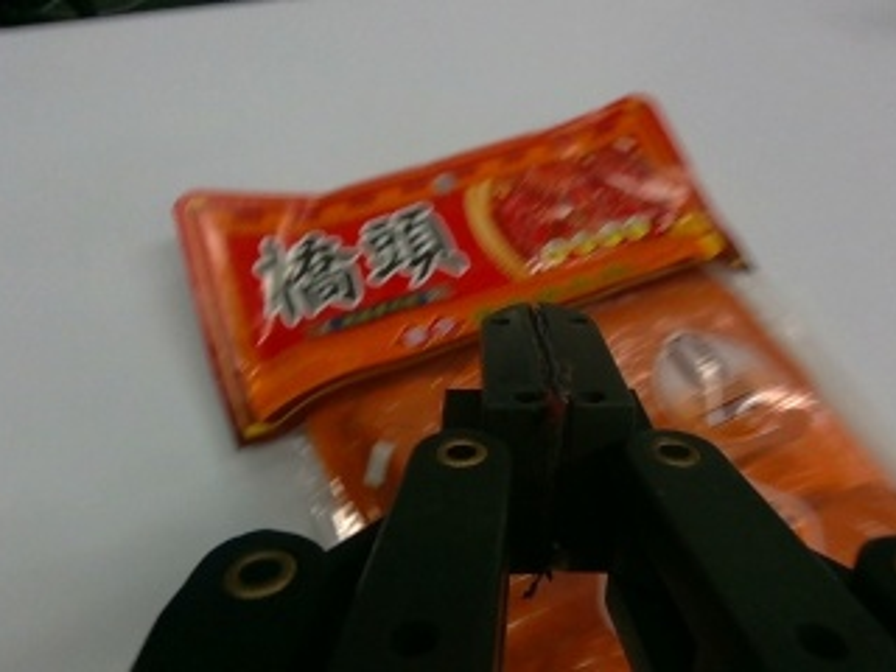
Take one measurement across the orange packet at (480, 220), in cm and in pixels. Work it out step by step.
True size ≈ 18.3 cm
Opposite edges: (203, 324), (675, 148)
Apparent size = √((675 − 203)² + (324 − 148)²) = 504 px
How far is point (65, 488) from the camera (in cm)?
15.8
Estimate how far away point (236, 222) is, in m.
0.200
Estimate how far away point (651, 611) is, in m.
0.067
